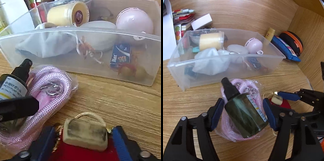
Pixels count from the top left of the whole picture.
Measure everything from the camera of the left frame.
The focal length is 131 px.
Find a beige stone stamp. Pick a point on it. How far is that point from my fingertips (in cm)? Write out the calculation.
Where the fingertips would meet: pixel (84, 132), depth ~ 12.9 cm
Beige stone stamp: pixel (85, 135), depth ~ 11.2 cm
Forward = object depth - fingertip depth = 11.2 - 12.9 = -1.7 cm
Right of the fingertips ~ 0.1 cm
Down from the fingertips ~ -0.3 cm
Total distance = sqrt(forward**2 + right**2 + down**2) = sqrt((-1.7)**2 + 0.1**2 + (-0.3)**2) = 1.7 cm
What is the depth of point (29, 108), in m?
0.108
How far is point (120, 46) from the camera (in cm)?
11.9
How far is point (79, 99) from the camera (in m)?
0.161
